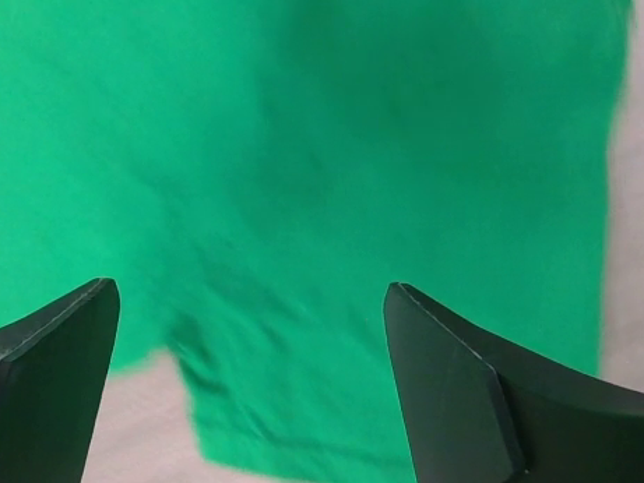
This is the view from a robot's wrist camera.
what's the forward distance to the green cloth @ column 260, row 109 from the fingertips along the gripper's axis
(in m) Answer: 0.087 meters or so.
